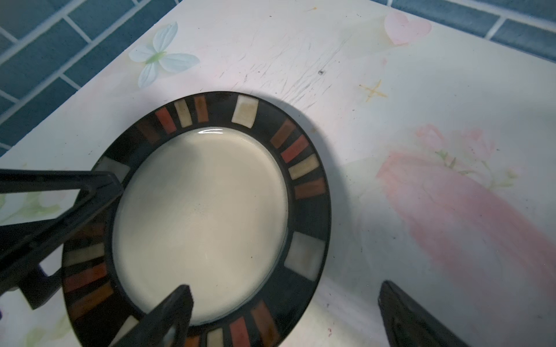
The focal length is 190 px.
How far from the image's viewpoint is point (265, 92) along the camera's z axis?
22.8cm

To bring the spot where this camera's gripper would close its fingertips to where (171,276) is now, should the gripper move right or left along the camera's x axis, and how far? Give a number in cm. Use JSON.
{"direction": "left", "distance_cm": 9.3}

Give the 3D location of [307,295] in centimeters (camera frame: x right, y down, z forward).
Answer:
(1.7, 7.1, 13.0)

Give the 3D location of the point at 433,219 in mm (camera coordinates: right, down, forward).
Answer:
(122, 29, 159)

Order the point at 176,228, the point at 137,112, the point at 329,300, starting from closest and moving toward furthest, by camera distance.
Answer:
the point at 329,300 < the point at 176,228 < the point at 137,112

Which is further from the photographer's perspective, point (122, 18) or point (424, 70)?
point (122, 18)

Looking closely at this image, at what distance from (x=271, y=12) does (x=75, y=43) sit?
291 millimetres

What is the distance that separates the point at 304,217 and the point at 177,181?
0.132 metres

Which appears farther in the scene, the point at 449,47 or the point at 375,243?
the point at 449,47

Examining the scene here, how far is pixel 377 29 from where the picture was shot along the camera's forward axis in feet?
0.775

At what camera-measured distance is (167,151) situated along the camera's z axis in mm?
200

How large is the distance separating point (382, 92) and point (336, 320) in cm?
20.5

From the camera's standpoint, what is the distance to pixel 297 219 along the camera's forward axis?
0.155 meters

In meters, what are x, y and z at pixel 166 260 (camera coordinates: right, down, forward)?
(-0.101, 0.064, 0.170)

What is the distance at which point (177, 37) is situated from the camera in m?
0.286

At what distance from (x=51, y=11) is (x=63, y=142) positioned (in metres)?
0.165

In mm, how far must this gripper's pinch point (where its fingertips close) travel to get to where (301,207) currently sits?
71

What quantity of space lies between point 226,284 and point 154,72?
0.277 m

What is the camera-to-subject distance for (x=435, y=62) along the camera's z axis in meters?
0.209

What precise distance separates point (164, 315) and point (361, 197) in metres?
0.155

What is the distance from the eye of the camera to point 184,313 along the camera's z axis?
8.3 cm

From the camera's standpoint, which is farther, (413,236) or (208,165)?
(208,165)

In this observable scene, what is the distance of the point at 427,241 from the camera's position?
0.508 ft

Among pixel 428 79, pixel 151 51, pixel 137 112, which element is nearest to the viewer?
pixel 428 79

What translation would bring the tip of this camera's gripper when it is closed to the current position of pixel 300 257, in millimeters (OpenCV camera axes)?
(14, 1, 48)

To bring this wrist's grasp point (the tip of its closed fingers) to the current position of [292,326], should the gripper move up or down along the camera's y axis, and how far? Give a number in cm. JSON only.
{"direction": "down", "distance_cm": 3.6}

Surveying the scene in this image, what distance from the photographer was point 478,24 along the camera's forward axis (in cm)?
22.8
